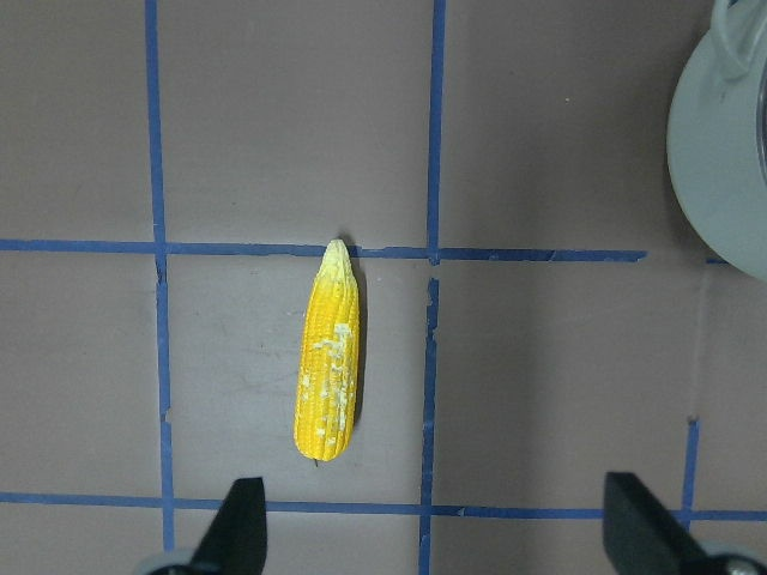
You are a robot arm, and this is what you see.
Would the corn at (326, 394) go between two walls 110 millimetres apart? yes
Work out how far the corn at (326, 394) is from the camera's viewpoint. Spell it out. four hundred fifty-two millimetres
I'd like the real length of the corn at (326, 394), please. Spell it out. one hundred eighty-two millimetres
